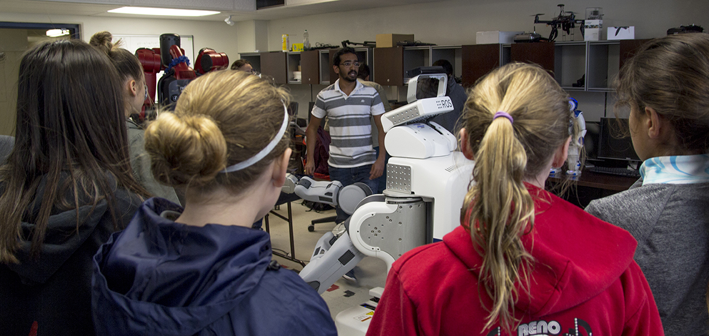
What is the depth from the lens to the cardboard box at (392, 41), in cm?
518.8
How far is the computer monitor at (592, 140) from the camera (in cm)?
377.5
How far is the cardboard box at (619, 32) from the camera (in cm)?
374.6
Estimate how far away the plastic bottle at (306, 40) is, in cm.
664.1
